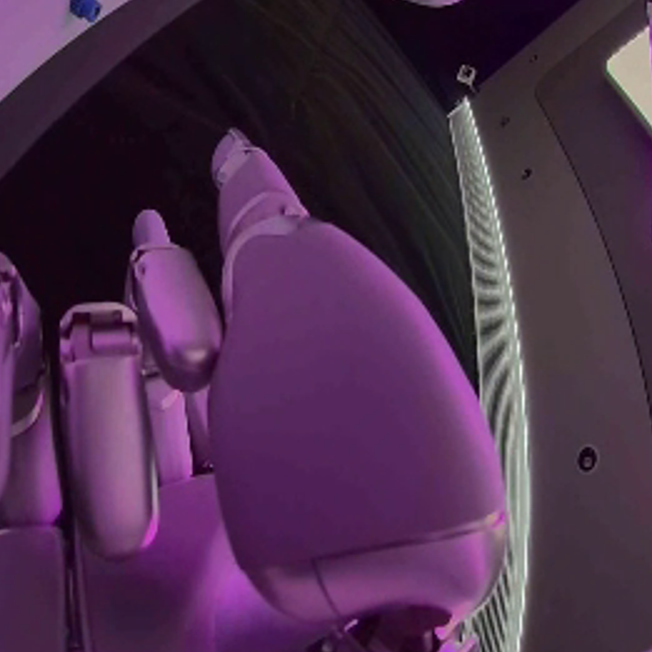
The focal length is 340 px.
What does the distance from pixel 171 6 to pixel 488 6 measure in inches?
121.79

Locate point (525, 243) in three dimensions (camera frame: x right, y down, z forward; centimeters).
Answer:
(111.8, -32.5, 171.1)

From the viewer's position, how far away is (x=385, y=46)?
7.406 ft

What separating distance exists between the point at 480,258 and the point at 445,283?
516mm

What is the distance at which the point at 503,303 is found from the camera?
5.404 ft

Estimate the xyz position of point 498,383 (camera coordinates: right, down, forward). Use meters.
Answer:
(0.777, 0.216, 1.446)

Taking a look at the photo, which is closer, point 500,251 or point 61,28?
point 61,28

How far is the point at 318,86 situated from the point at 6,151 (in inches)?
48.82

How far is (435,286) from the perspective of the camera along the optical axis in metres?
1.468

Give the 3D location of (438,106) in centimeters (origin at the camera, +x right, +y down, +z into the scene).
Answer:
(113.5, -160.4, 287.4)

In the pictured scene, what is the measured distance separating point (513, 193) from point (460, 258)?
0.549 metres

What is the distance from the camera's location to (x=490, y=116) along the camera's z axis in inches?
96.76

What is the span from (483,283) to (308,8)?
1504mm

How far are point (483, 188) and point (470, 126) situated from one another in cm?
78.4

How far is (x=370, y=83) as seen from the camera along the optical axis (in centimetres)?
169.0

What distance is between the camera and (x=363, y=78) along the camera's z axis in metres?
1.624

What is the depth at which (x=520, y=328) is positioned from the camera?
1.522 metres

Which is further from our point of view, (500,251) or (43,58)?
(500,251)

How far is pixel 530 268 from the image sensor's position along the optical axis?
162.0cm

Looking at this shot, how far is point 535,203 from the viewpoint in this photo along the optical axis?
5.754ft
